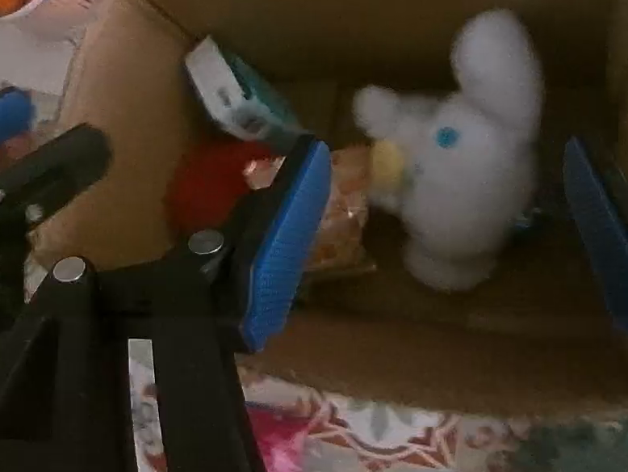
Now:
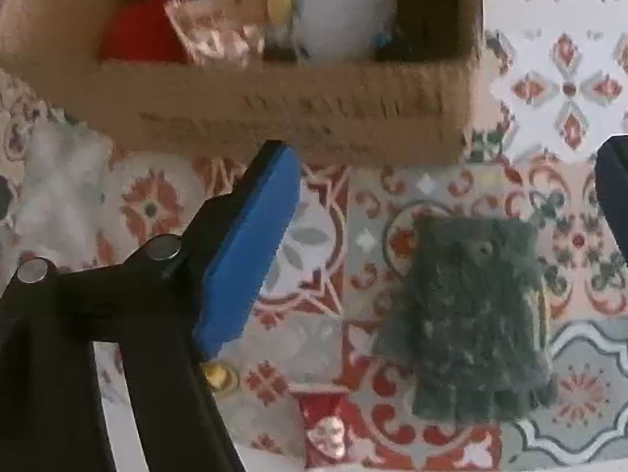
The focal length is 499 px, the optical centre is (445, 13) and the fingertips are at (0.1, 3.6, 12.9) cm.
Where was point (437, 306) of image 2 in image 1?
out of view
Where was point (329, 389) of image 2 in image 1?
out of view
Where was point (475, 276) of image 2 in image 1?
[600, 456]
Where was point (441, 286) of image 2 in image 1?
[562, 463]
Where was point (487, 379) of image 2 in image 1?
out of view
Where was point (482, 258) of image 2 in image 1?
[609, 437]
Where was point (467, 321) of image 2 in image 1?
out of view
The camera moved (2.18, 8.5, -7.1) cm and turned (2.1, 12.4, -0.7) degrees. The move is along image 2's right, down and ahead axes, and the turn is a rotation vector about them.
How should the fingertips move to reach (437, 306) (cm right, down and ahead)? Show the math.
In image 1: out of view, so can't triangulate
Depth: about 23.1 cm
Right of the camera: about -0.4 cm
Down from the camera: about 15.5 cm
From the fingertips = (right, down, depth) - fingertips = (-0.4, 15.5, 23.1) - (0.1, 3.6, 12.9) = (-0.5, 11.9, 10.2) cm
Between the fingers? no
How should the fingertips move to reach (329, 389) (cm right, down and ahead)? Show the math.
In image 1: out of view, so can't triangulate
Depth: about 21.6 cm
Right of the camera: about -6.5 cm
Down from the camera: about 21.1 cm
From the fingertips = (right, down, depth) - fingertips = (-6.5, 21.1, 21.6) - (0.1, 3.6, 12.9) = (-6.6, 17.5, 8.7) cm
Between the fingers? no
